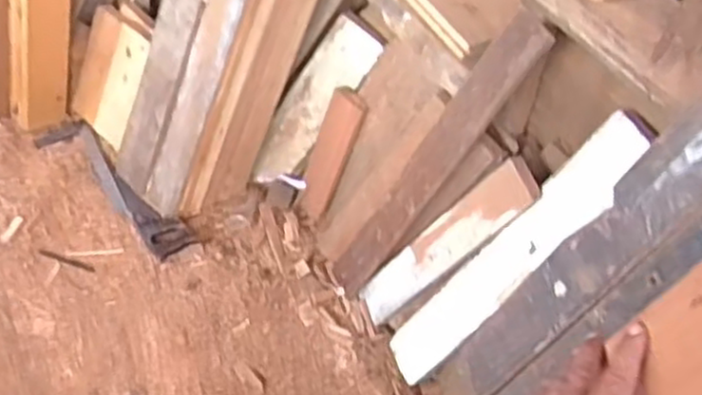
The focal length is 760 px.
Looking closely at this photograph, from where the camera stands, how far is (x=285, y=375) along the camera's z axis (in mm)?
1502

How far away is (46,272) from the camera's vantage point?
5.196 ft

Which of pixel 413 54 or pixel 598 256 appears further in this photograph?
pixel 413 54

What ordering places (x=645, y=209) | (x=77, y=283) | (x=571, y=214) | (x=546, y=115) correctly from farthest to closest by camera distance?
(x=77, y=283) → (x=546, y=115) → (x=571, y=214) → (x=645, y=209)

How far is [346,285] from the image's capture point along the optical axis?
1.60 meters

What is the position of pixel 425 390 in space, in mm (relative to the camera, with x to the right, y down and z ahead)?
(153, 398, 1567)

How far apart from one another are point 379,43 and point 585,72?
42.9cm

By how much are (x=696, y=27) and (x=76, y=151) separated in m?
1.35

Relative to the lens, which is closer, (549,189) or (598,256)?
(598,256)

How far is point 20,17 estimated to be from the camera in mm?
1584

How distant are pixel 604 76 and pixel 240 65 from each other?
672mm

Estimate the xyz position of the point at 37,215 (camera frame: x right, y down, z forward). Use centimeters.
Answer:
(-67.9, 3.8, 165.1)

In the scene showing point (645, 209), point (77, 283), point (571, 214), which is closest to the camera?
point (645, 209)

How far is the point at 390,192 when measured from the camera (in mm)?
1471

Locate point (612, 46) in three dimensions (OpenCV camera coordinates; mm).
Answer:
(357, -207, 1035)

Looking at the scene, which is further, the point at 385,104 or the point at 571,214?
the point at 385,104

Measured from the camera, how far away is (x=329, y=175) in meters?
1.69

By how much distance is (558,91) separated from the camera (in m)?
1.34

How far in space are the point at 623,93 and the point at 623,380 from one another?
771 millimetres

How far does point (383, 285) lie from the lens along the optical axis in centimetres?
155.5

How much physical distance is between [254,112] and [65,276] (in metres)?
0.52

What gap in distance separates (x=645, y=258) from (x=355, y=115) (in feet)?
2.31

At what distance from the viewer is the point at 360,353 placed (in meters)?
1.55
